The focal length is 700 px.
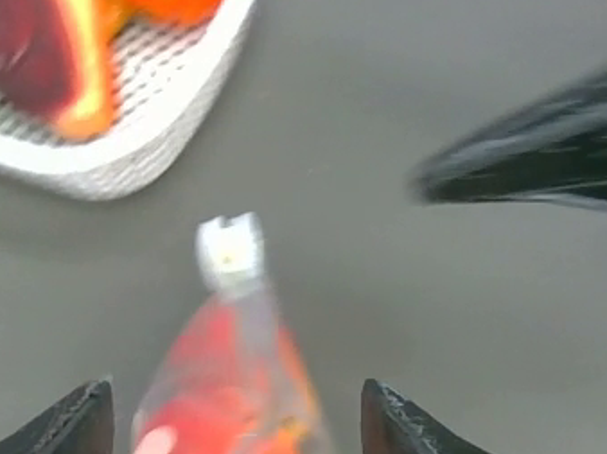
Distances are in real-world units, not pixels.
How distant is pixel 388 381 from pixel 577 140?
0.893ft

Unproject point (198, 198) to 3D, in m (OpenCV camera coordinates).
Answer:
(-0.066, -0.017, 0.436)

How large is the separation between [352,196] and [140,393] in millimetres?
172

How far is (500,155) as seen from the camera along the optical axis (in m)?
0.137

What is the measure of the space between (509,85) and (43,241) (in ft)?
1.002

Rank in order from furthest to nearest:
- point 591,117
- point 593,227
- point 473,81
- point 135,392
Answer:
1. point 473,81
2. point 593,227
3. point 135,392
4. point 591,117

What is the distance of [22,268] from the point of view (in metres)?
0.419

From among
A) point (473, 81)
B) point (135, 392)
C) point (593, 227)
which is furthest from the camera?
point (473, 81)

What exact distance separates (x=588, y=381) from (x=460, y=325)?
0.235 ft

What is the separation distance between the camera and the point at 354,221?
1.398ft

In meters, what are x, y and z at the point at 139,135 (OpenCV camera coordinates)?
(-0.084, -0.046, 0.356)

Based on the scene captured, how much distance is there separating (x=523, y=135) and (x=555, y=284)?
11.60 inches

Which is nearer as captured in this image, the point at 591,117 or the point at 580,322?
the point at 591,117

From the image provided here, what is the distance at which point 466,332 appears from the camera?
0.396 meters

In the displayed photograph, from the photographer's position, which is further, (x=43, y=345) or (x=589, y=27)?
(x=589, y=27)

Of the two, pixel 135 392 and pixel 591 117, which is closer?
pixel 591 117

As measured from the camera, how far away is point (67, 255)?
42.2 cm

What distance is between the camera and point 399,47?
18.76 inches

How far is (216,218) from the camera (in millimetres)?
430

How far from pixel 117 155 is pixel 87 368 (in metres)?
0.128

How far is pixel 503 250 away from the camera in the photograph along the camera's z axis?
0.416 m

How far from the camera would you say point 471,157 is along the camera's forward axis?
140 millimetres

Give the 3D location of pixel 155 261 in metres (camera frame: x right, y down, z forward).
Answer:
(-0.090, 0.021, 0.419)
